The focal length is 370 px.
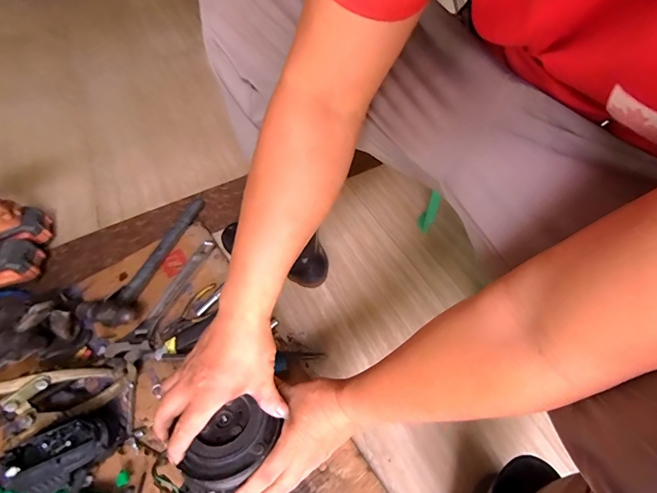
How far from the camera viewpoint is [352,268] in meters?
0.762

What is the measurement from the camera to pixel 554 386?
0.684ft

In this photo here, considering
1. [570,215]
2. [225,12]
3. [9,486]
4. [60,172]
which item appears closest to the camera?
[570,215]

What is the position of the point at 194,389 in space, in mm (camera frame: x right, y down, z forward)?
(-123, 133, 362)

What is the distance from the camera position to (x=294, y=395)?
1.393ft

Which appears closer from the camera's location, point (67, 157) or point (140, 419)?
point (140, 419)

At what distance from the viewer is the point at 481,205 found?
333 millimetres

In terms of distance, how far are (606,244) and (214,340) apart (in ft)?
1.084

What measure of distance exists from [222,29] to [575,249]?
0.470 meters

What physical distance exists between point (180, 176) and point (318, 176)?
2.605ft

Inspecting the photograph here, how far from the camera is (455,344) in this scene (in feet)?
0.883

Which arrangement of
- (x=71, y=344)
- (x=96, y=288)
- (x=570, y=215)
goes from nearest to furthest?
(x=570, y=215) → (x=71, y=344) → (x=96, y=288)

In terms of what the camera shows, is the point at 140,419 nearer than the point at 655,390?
No

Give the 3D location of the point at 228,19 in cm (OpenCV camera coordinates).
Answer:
(-12.0, -27.8, 47.2)

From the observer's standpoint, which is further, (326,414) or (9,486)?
(9,486)

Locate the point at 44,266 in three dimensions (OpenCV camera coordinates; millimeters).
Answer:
(-603, 42, 862)

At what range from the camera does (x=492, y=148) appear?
33.1 cm

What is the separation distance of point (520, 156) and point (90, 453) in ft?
2.199

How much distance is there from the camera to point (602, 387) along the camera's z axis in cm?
19.9

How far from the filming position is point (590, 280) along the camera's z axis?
18.2cm

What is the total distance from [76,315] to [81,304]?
0.062 ft

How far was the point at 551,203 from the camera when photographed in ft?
0.952

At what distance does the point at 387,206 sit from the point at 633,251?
679mm
